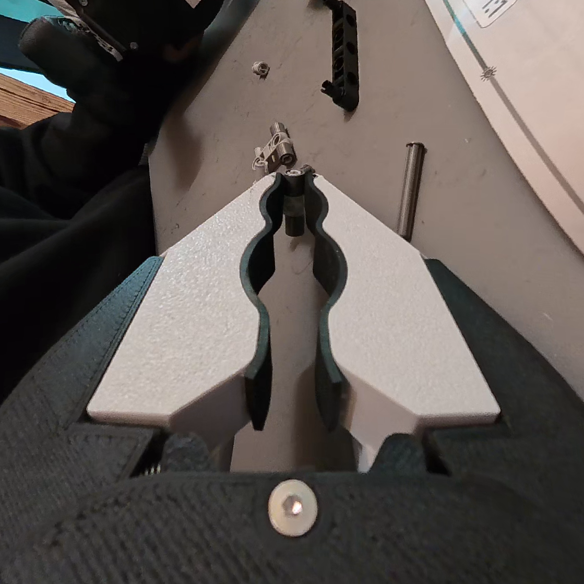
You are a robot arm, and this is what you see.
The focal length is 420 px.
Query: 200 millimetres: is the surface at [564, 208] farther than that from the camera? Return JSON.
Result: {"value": false}
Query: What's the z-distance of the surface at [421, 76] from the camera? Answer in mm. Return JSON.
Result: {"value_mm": 136}
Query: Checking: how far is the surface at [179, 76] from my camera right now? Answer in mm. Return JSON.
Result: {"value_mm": 338}
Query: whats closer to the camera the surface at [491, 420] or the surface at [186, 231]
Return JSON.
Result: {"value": "surface at [491, 420]"}
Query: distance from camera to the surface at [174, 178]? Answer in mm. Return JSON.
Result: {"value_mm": 306}
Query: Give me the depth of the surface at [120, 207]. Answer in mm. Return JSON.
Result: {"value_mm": 321}
